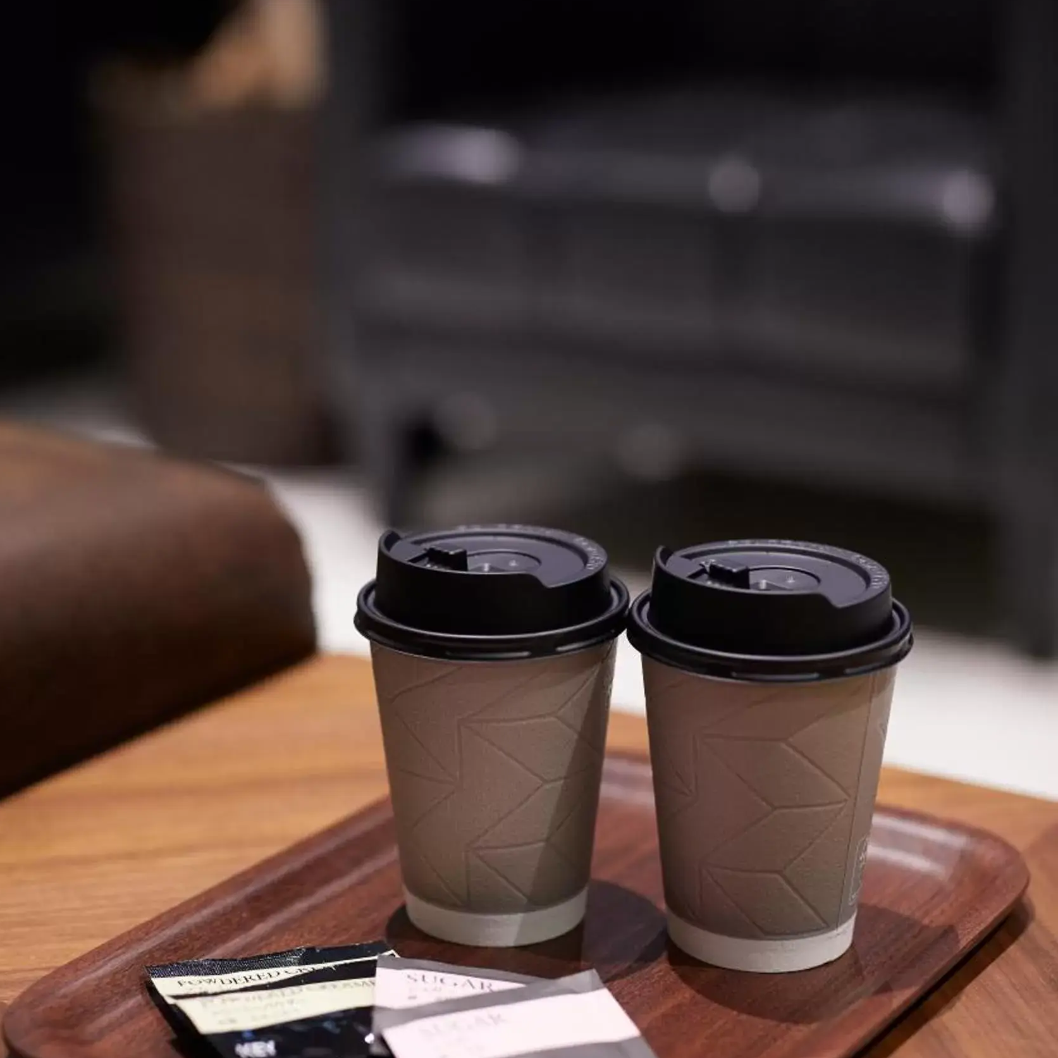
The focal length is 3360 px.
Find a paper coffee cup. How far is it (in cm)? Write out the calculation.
Location: (766, 744)
Edge pixels: (759, 968), (770, 543)
Size in pixels = sqrt((770 - 759)^2 + (968 - 543)^2) = 425 px
True size: about 13.4 cm
Depth = focal length * true size / size in pixels = 3360 * 13.4 / 425 = 105.9 cm
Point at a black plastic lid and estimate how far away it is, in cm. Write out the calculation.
Location: (491, 594)
Edge pixels: (359, 596), (626, 592)
Size in pixels = sqrt((626 - 359)^2 + (596 - 592)^2) = 267 px
True size: about 8.5 cm
Depth = focal length * true size / size in pixels = 3360 * 8.5 / 267 = 107.0 cm
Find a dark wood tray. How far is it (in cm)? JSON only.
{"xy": [618, 938], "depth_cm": 112.8}
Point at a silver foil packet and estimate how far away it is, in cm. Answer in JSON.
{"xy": [522, 1053], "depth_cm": 102.7}
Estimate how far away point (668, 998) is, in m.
1.08
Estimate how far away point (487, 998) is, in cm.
105.3
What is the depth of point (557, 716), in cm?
107.6
